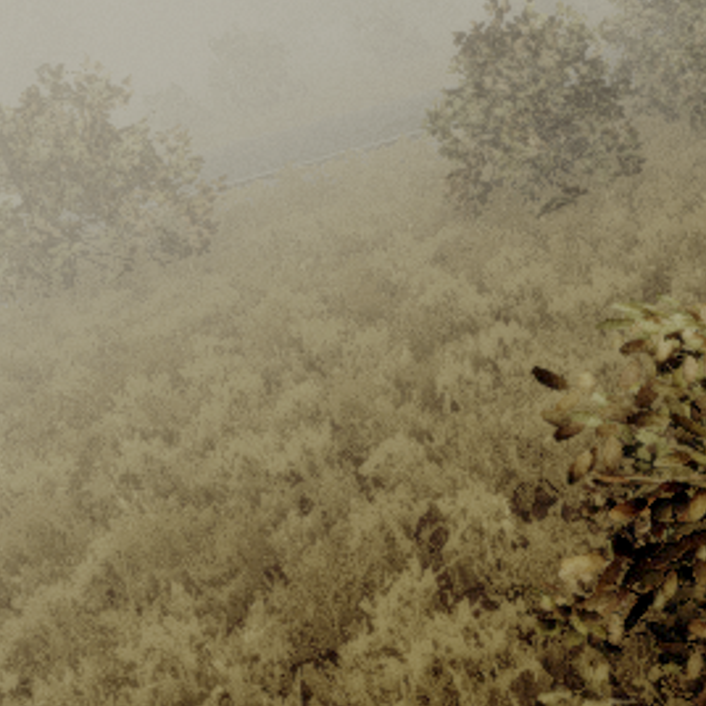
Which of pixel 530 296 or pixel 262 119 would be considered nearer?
pixel 530 296

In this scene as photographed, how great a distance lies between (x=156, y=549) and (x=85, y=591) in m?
0.59

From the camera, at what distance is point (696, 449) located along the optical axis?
2791mm

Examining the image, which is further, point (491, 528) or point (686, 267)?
point (686, 267)

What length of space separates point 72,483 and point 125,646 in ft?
10.3

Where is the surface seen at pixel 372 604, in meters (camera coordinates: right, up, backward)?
(0.18, -1.48, -5.54)

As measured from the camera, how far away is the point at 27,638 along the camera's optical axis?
22.1ft

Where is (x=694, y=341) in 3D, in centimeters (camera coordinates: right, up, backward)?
(90, 2, -212)

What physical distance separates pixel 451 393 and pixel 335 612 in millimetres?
2656

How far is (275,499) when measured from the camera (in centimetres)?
712

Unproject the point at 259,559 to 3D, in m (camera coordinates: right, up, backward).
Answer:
(-0.56, -1.37, -6.44)

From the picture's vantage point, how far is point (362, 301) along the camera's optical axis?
9.61m

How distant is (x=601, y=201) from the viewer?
11040 millimetres

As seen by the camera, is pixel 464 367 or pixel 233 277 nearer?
pixel 464 367

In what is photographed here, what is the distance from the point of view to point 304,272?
1235cm

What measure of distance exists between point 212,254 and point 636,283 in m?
8.24

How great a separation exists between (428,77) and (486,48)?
18728 millimetres

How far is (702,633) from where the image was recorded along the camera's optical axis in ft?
8.76

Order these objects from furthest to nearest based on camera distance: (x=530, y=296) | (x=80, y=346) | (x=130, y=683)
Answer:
(x=80, y=346) → (x=530, y=296) → (x=130, y=683)

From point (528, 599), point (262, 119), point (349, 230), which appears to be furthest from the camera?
point (262, 119)

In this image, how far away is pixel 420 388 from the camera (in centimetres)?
763

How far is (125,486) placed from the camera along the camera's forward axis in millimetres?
8225

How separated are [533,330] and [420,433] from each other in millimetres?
2062
